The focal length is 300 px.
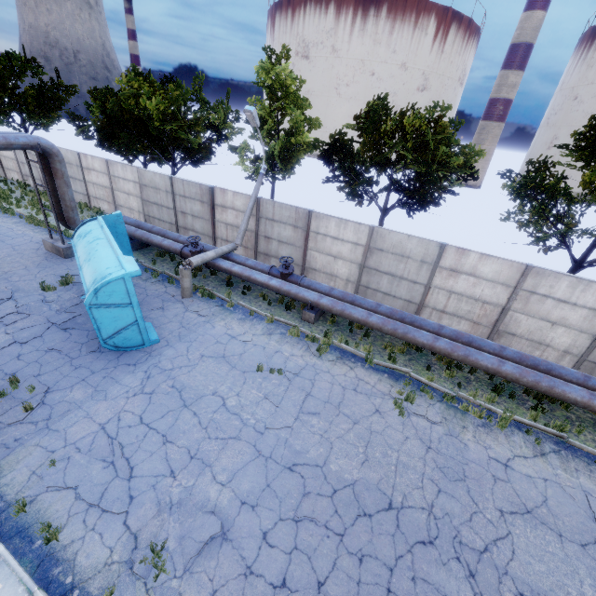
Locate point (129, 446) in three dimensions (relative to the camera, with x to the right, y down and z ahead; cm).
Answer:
(-402, 355, 713)

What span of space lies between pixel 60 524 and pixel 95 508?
55 centimetres

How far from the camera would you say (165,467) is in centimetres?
680

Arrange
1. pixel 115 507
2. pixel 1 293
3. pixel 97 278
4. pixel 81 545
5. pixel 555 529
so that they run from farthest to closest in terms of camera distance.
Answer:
1. pixel 1 293
2. pixel 97 278
3. pixel 555 529
4. pixel 115 507
5. pixel 81 545

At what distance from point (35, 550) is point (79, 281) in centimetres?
1043

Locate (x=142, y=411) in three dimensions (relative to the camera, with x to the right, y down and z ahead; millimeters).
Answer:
(-4179, 3032, 7984)

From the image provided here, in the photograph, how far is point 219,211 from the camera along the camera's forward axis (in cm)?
1622

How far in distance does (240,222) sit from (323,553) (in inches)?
548

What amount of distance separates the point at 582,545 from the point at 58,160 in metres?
21.5

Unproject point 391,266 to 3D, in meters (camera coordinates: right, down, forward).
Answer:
(4.06, -1.35, 12.94)

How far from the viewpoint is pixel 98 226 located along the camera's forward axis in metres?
11.7

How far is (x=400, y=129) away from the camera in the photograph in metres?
13.7

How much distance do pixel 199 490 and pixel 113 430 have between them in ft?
9.12

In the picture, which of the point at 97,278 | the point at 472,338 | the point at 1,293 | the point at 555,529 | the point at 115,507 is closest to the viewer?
the point at 115,507

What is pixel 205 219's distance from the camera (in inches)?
662

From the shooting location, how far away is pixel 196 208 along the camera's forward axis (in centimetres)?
1678

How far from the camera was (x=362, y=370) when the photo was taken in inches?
408

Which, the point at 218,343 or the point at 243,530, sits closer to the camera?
the point at 243,530

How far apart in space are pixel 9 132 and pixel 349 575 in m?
18.9

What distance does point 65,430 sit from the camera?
7281 millimetres

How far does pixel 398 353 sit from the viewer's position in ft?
37.4

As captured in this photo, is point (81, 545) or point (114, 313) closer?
point (81, 545)

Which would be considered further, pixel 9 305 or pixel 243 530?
pixel 9 305
